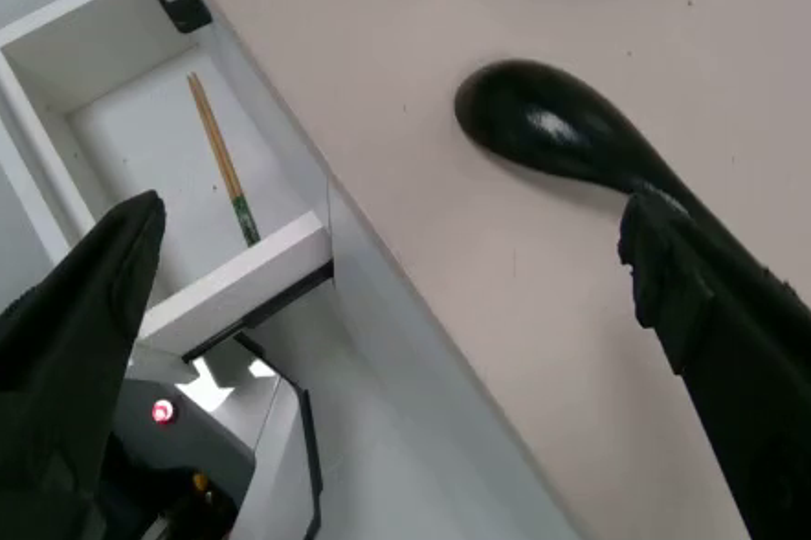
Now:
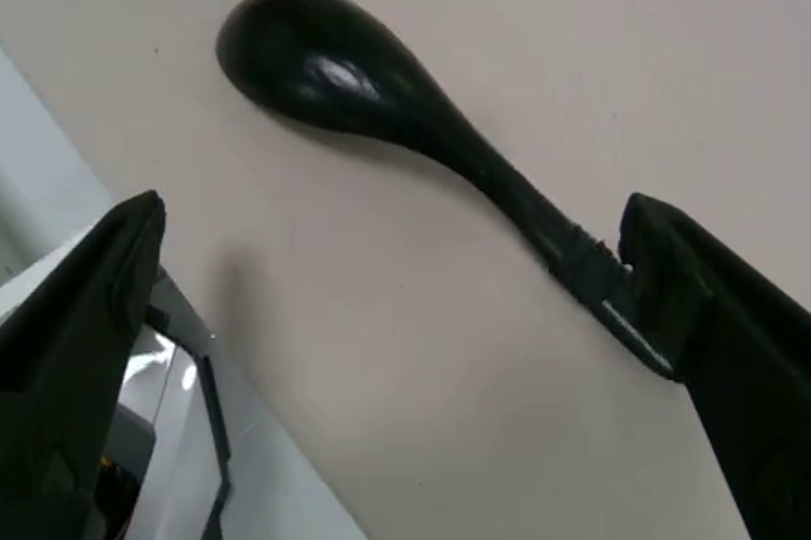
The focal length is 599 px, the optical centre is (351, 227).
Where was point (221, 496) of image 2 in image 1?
[312, 529]
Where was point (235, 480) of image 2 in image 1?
[324, 514]
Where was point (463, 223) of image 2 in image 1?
hidden
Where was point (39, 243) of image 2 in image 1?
[180, 267]
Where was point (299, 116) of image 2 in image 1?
[517, 161]
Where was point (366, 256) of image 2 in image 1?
[564, 277]
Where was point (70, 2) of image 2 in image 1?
[329, 65]
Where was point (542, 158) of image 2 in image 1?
[711, 206]
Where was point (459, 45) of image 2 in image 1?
[638, 109]
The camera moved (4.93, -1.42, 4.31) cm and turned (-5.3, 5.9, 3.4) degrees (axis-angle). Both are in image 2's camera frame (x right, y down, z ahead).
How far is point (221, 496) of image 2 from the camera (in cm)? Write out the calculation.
Same point in image 1: (312, 529)
Lens distortion: small
Without the rotation = (312, 529) rotated by (5.3, -5.9, -3.4) degrees = (268, 469)
Parallax in x = 268 - 221 = 47 px
Pixels from centre = 268 - 351 = -83 px
Depth = (focal length * move right - pixels from centre * move ahead) / parallax = (599 * 4.93 - (-83) * 4.31) / 47 = (2953.07 - (-357.73)) / 47 = 3310.8 / 47 = 70.4 cm
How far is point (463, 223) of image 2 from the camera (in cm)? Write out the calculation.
Same point in image 1: hidden, so can't triangulate
Depth by eye ~ 18.0 cm
